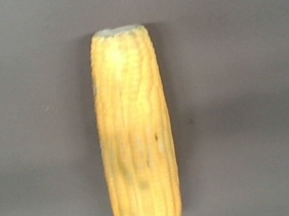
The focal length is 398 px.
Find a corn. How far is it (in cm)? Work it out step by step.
Pixel: (135, 148)
Opposite edges: (100, 142), (172, 130)
Apparent size = sqrt((172 - 100)^2 + (142 - 130)^2) = 73 px
Physical size ≈ 4.8 cm
Distance = focal length * physical size / apparent size = 398 * 4.8 / 73 = 26.2 cm
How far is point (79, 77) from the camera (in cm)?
28.1
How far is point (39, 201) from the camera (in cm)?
30.9
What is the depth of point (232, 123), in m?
0.299
